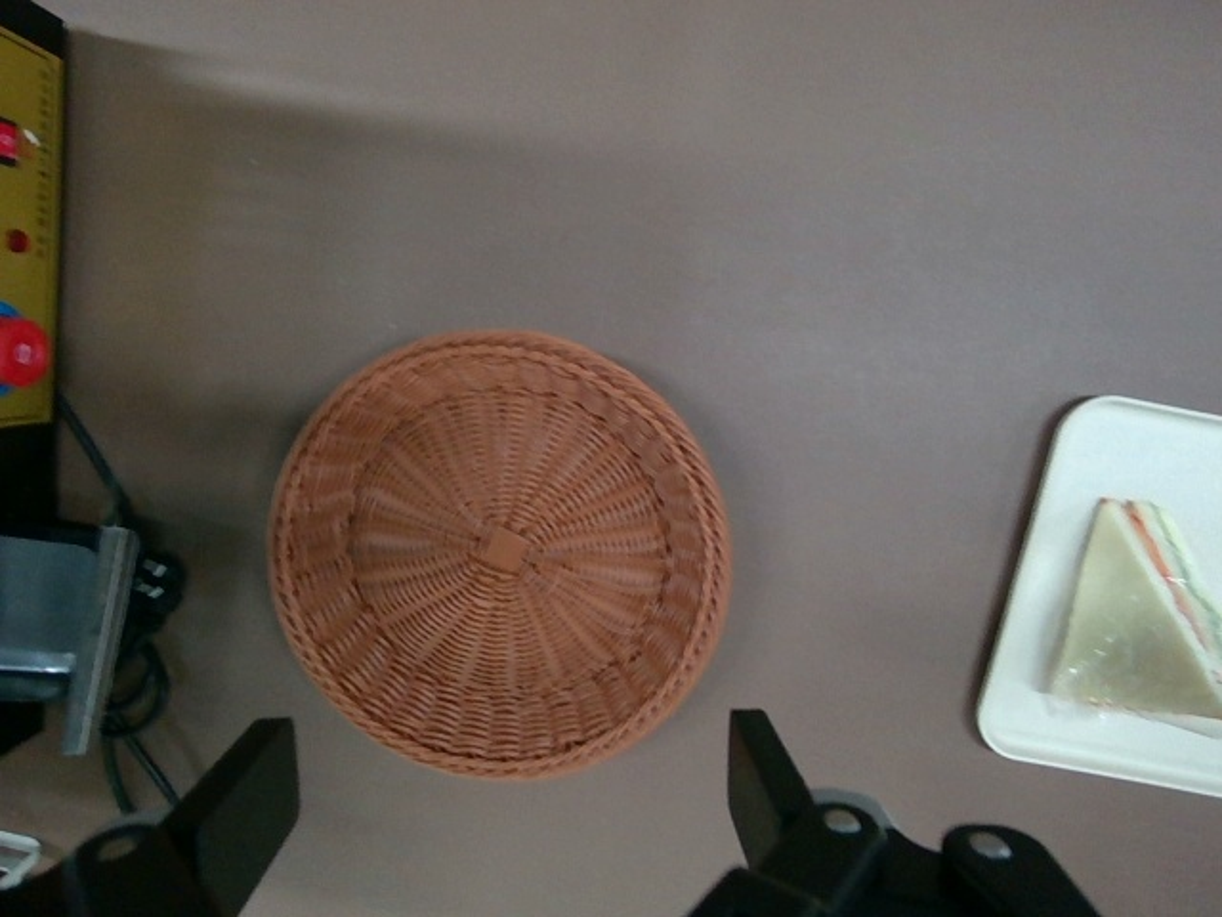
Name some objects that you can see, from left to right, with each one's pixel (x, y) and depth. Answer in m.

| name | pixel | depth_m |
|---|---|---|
| yellow control box | [31, 77] | 0.443 |
| brown wicker basket | [506, 554] | 0.505 |
| wrapped triangle sandwich | [1144, 631] | 0.477 |
| white rectangular plate | [1169, 457] | 0.502 |

